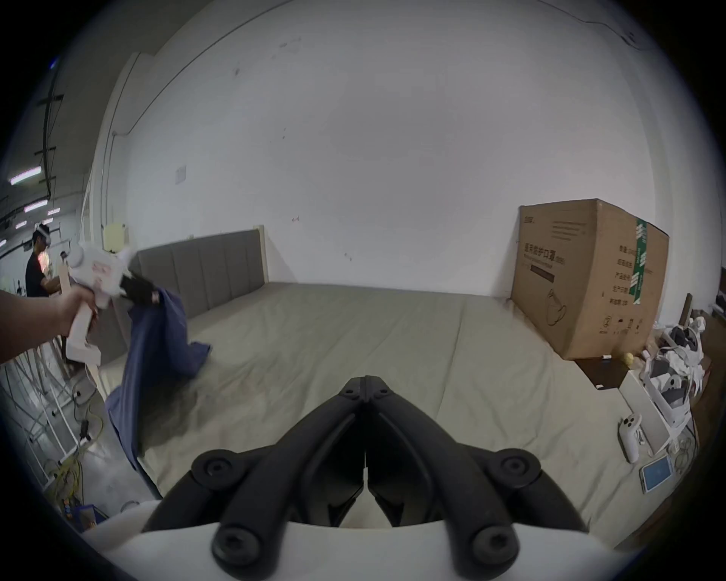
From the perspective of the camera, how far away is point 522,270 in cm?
87.1

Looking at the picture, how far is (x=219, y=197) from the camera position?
4.241 ft

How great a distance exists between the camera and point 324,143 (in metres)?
1.023

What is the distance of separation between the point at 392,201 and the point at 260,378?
983 mm

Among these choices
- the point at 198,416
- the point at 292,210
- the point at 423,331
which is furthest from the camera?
the point at 292,210

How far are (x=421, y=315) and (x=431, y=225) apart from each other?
0.494m

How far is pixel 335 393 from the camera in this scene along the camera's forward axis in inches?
17.13

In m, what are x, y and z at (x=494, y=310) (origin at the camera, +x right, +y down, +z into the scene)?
(0.587, 0.089, 0.845)

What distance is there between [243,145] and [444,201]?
137.8 cm

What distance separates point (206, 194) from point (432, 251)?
173.0cm

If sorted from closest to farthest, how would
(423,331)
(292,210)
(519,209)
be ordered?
(423,331) → (519,209) → (292,210)

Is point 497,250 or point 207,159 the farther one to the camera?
point 207,159

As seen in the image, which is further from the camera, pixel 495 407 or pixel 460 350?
pixel 460 350

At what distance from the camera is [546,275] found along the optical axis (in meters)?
0.637

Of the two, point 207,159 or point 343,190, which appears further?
point 207,159

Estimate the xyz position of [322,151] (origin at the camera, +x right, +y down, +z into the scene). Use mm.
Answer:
(-230, -789, 1042)

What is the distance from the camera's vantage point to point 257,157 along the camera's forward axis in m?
1.136

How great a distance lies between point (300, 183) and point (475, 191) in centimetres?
97.5

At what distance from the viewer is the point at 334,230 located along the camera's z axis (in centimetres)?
117.4

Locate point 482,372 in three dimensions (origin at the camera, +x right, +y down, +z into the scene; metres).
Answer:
(0.309, 0.210, 0.476)

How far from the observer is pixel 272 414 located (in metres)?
0.369

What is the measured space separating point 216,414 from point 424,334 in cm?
63.0

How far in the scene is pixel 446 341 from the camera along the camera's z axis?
635mm
